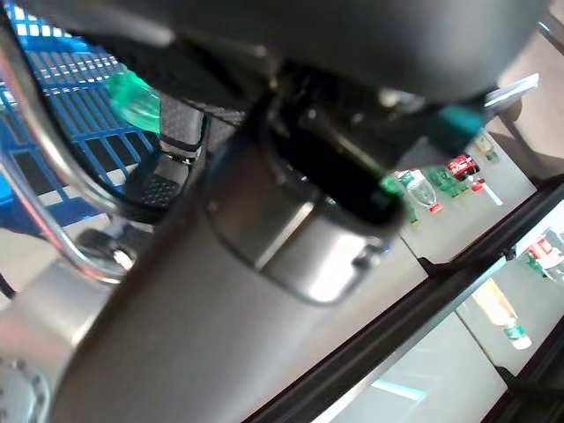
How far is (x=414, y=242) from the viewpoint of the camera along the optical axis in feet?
3.248

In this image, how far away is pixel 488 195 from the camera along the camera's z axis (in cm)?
116.0

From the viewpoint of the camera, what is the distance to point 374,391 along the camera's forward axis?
78.7 cm

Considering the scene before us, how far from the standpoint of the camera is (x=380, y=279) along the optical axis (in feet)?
2.966
